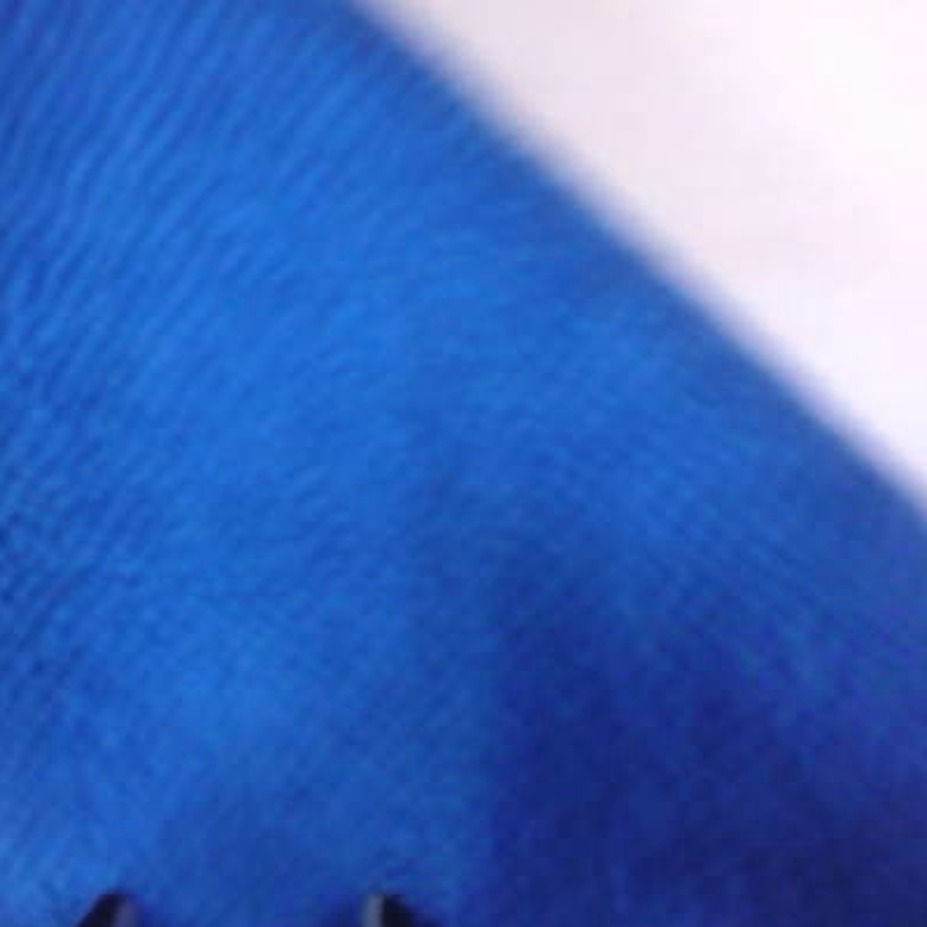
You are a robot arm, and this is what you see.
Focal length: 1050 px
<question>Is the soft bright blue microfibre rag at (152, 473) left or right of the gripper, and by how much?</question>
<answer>Left 12 mm</answer>
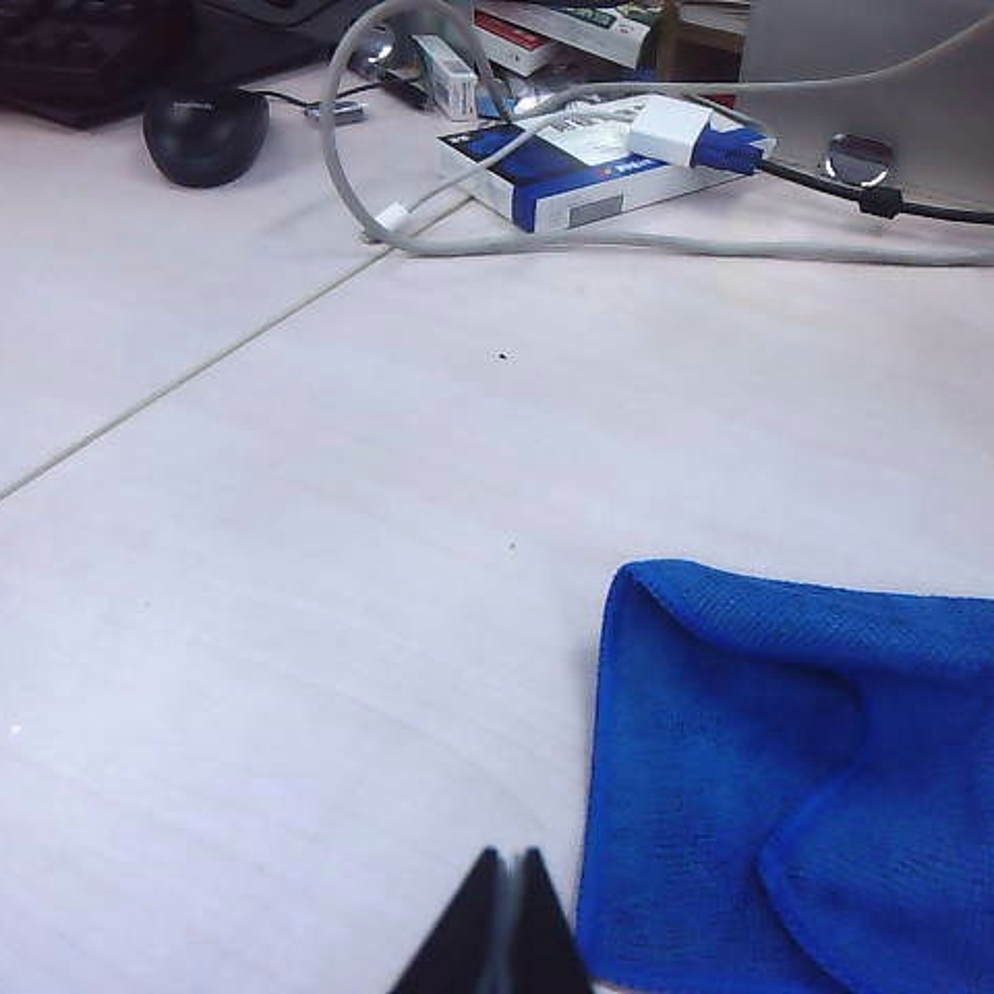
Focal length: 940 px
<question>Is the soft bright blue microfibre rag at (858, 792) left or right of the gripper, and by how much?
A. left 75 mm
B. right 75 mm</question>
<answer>B.</answer>
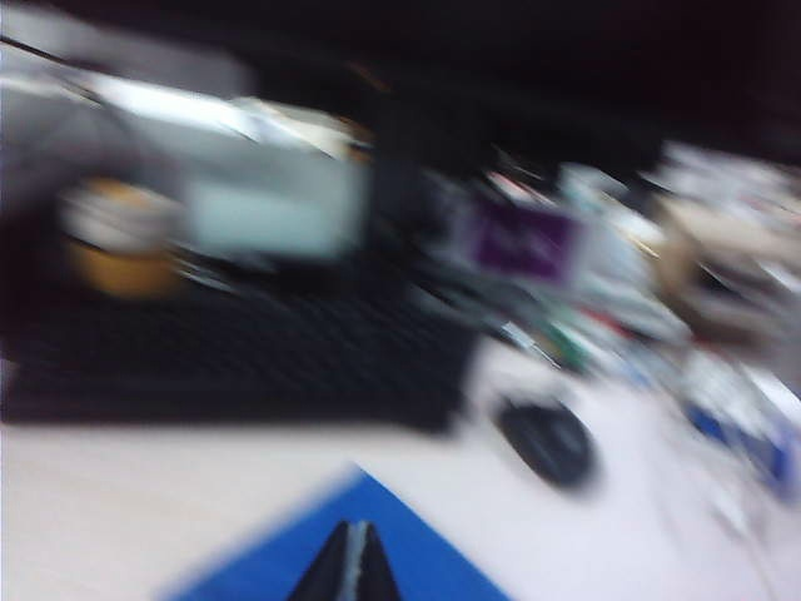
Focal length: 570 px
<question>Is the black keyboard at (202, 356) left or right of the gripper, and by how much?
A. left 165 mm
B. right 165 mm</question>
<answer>A.</answer>
